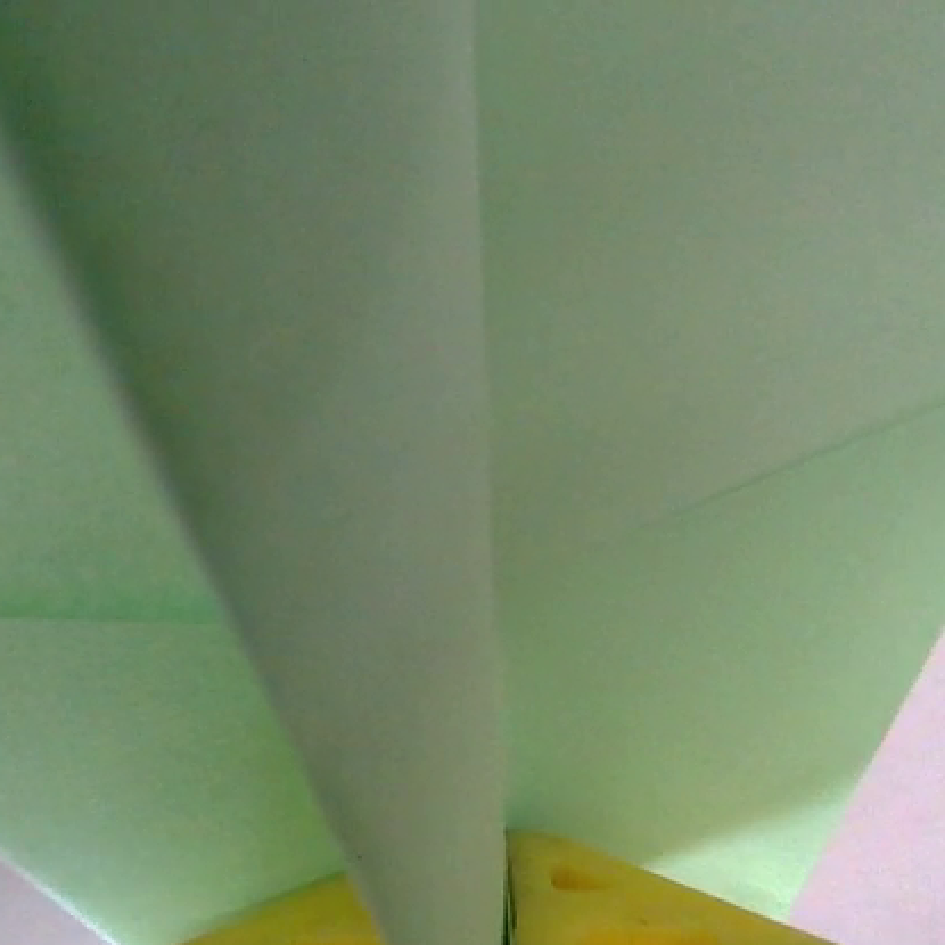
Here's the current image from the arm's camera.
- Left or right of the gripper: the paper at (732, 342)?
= right
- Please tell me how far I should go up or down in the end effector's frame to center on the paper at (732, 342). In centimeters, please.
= 5.4 up
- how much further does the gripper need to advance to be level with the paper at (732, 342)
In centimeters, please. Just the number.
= 1.1
